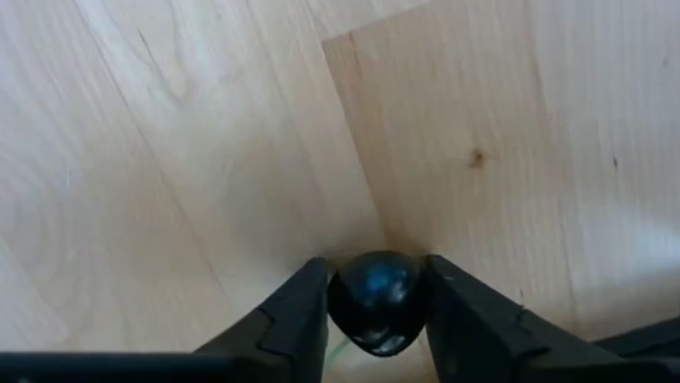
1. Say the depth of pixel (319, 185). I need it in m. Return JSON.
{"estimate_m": 0.100}
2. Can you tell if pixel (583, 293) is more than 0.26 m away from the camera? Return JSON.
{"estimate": false}
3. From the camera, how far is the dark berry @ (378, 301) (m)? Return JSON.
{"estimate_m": 0.088}
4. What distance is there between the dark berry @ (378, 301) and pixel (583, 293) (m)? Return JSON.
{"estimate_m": 0.068}
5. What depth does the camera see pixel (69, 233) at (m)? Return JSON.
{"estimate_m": 0.099}
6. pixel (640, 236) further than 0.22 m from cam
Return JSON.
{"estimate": false}
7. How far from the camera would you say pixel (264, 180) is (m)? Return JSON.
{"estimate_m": 0.098}
